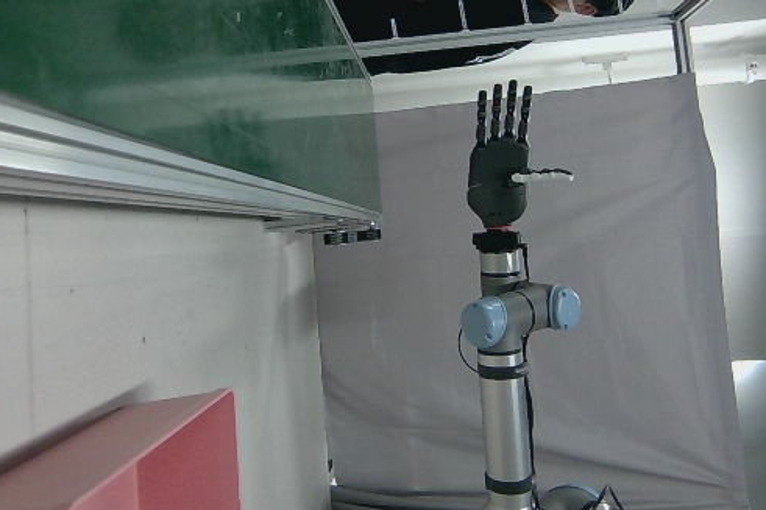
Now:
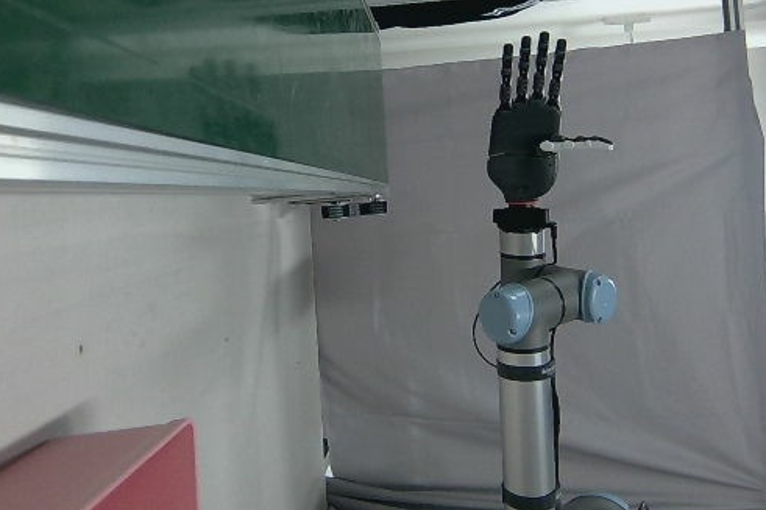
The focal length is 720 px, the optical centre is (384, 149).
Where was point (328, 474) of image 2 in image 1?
[332, 484]
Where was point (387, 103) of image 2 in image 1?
[380, 142]
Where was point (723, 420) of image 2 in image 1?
[688, 423]
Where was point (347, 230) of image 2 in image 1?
[346, 255]
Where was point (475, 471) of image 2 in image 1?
[465, 476]
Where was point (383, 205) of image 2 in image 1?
[377, 232]
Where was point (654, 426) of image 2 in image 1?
[626, 430]
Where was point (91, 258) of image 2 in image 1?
[149, 269]
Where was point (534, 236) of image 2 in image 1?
[508, 256]
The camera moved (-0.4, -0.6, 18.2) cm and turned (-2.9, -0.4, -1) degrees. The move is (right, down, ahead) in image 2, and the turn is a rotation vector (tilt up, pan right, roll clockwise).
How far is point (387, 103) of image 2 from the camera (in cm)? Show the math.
Match in image 1: (380, 142)
Lens distortion: small
Corrected for the turn = (380, 142) rotated by (2.9, 0.4, 1) degrees = (385, 105)
Disparity in x = 385 − 387 = -2 px, too small to triangulate
Depth by eye ≈ 154.1 cm
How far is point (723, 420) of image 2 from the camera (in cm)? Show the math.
Match in image 1: (688, 423)
Lens distortion: small
Corrected for the turn = (688, 423) rotated by (2.9, 0.4, 1) degrees = (684, 388)
Disparity in x = 684 − 723 = -39 px
Pixels from centre = 684 − 384 = 300 px
Depth = (focal length × move right − pixels from centre × move ahead) / disparity = (720 × (-0.4) − 300 × 18.2) / (-39) = (-288 − 5460) / (-39) = -5748 / (-39) = 147.4 cm
